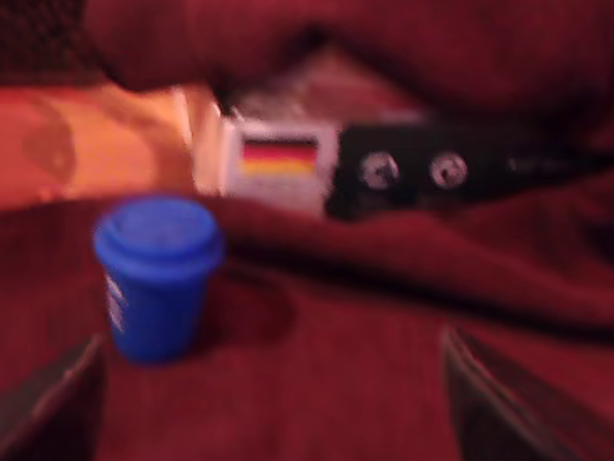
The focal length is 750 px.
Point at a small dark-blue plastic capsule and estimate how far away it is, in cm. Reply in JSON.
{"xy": [154, 278], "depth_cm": 19.5}
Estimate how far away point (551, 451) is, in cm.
8.7
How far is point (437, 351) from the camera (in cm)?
23.3
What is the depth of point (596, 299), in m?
0.245
